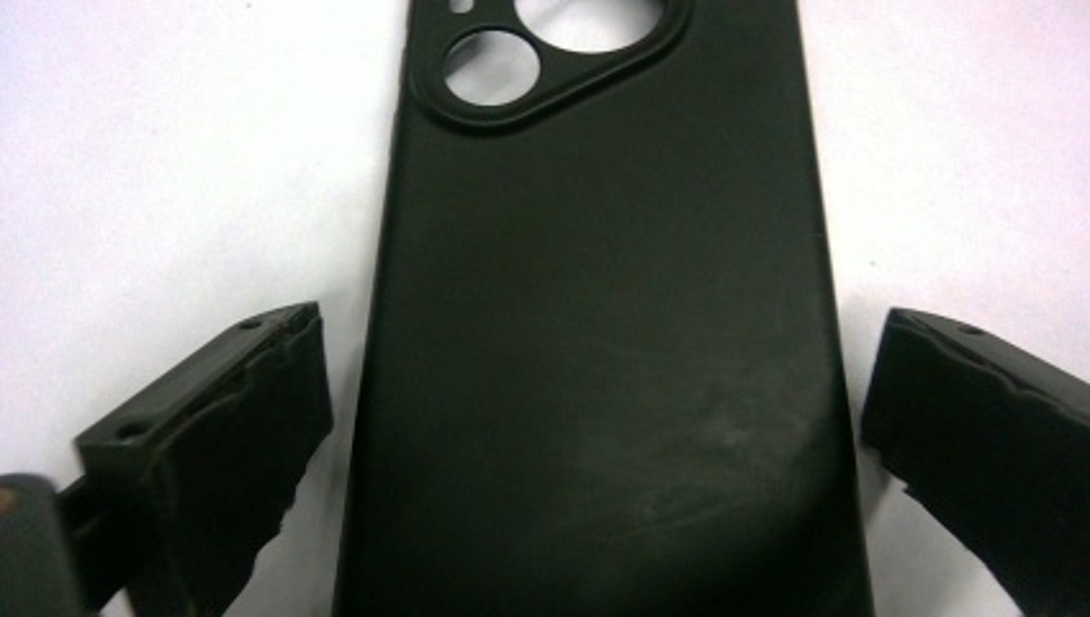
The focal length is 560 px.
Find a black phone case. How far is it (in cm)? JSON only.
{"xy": [602, 464], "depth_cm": 7.6}
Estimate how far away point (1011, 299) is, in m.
0.10
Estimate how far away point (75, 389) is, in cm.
10.0
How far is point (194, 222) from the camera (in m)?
0.11
